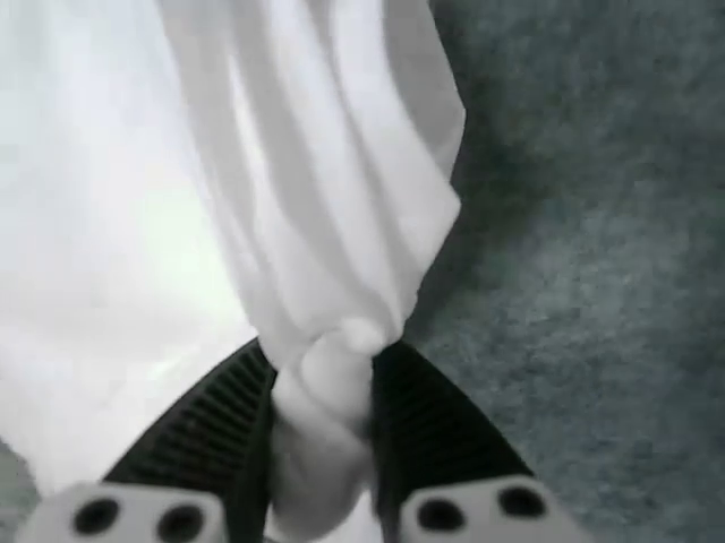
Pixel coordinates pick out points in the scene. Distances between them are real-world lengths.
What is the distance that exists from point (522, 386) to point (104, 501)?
0.125 meters

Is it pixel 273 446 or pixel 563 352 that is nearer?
pixel 273 446

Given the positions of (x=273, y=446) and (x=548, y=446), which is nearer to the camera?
(x=273, y=446)

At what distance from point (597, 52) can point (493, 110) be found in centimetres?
2.7

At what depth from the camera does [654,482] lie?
0.169 metres

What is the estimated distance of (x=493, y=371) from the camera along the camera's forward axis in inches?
6.35

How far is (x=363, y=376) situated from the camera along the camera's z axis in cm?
11.3

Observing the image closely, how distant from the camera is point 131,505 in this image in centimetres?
7.3

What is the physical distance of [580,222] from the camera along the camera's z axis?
5.54 inches

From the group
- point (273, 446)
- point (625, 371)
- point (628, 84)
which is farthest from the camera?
point (625, 371)

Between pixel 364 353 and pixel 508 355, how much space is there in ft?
0.203

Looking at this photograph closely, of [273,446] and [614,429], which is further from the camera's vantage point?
[614,429]

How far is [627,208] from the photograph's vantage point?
0.452 ft

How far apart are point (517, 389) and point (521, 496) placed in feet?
0.290

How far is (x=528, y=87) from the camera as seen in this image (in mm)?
130

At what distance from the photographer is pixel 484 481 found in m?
0.081

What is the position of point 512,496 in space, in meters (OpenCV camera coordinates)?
(0.024, 0.035, 0.078)

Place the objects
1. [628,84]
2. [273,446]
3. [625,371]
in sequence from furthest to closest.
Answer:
[625,371], [628,84], [273,446]

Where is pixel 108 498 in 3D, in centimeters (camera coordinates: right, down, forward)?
(-3.5, 3.3, 7.4)

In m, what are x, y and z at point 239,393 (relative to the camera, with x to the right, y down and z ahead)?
(-0.023, 0.026, 0.103)

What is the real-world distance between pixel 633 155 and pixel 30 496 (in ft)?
0.806

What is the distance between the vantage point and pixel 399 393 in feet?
0.346
